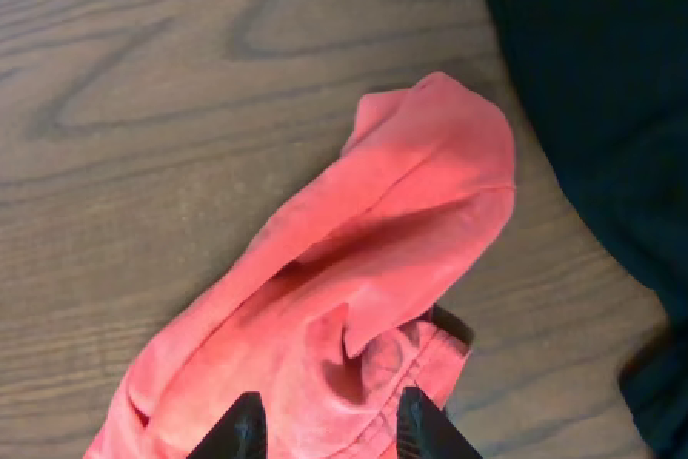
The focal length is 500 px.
**Question:** wrist cam says up or down from the gripper axis for the black garment located at (665, 60)? Use a full sentence.
**Answer:** To face the black garment located at (665, 60) head-on, the arm should shift in its camera frame up.

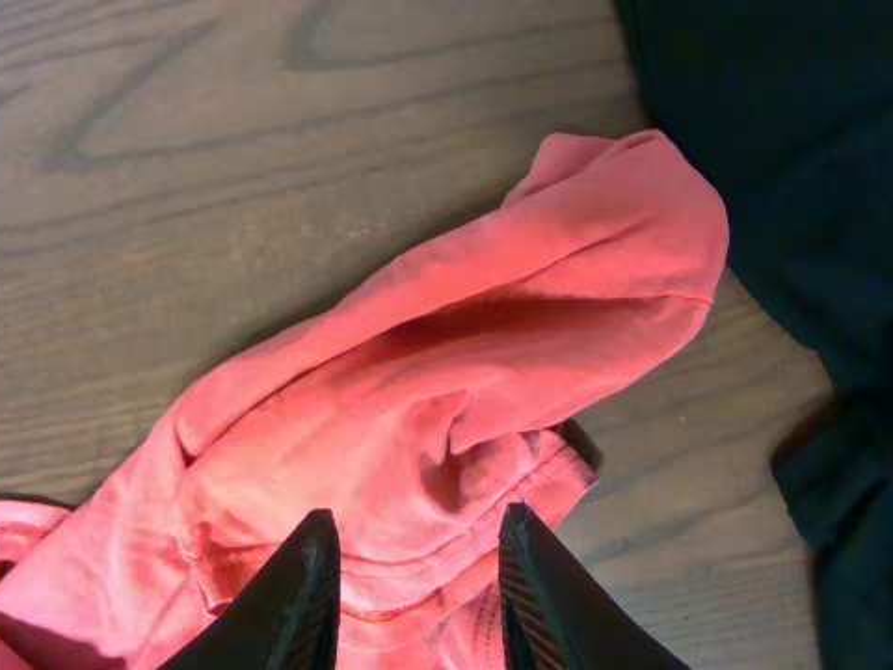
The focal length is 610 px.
**Question:** wrist cam says up or down from the gripper axis for the black garment located at (832, 103)? Use a full sentence.
**Answer:** To face the black garment located at (832, 103) head-on, the arm should shift in its camera frame up.

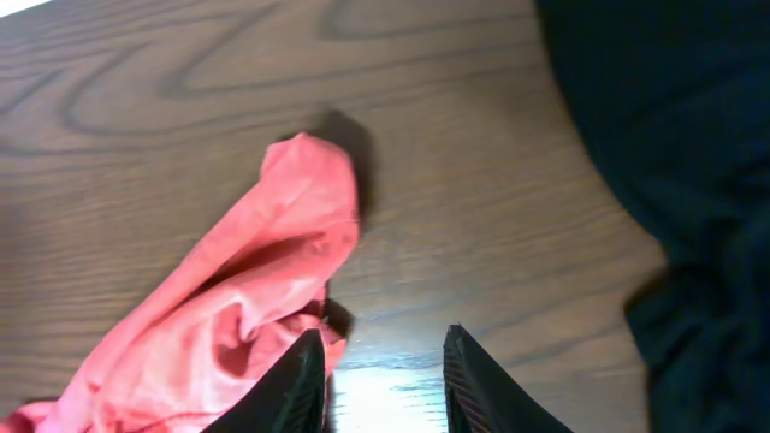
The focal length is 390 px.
**Question:** wrist cam says up or down from the gripper axis for the black garment located at (662, 60)? Use a full sentence.
**Answer:** To face the black garment located at (662, 60) head-on, the arm should shift in its camera frame up.

